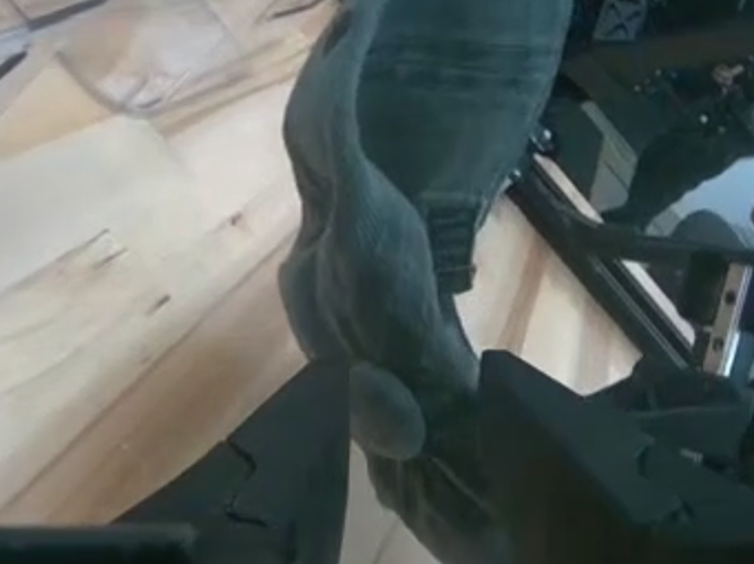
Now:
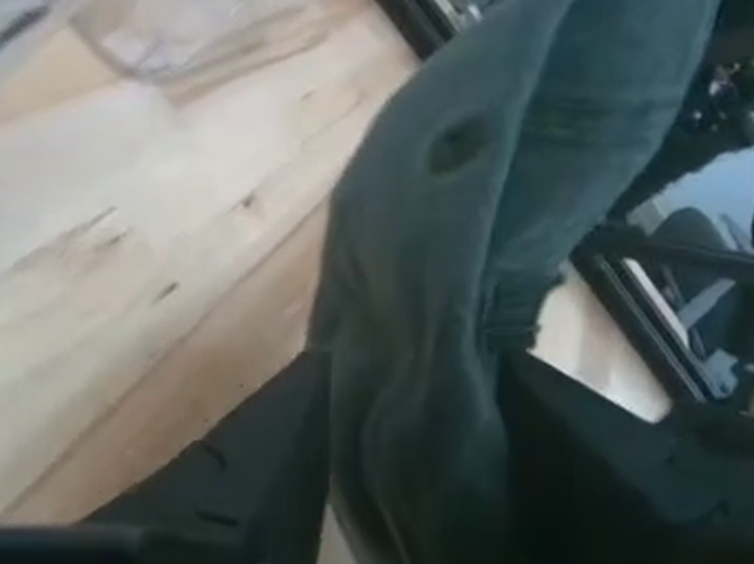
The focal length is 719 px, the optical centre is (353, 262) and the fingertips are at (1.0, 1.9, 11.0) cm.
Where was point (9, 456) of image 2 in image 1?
[16, 451]
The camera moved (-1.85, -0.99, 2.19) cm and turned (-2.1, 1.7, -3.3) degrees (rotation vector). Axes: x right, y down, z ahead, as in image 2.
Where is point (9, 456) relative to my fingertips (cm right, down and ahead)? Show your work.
In image 1: (16, 451)
Lens distortion: small
Without the rotation = (16, 451) rotated by (2.1, -1.7, 3.3) degrees = (-17, 405)
Shift in y = 405 - 456 = -51 px
Pixels from centre = 405 - 262 = 143 px
Depth = (focal length * move down - pixels from centre * move ahead) / shift = (719 * (-0.99) - 143 * 2.19) / (-51) = (-711.81 - 313.17) / (-51) = -1024.98 / (-51) = 20.1 cm
Right of the camera ~ -9.7 cm
Down from the camera ~ 5.5 cm
Offset = (right, down, depth) - fingertips = (-9.7, 5.5, 20.1) - (1.0, 1.9, 11.0) = (-10.7, 3.6, 9.1) cm
Between the fingers? no
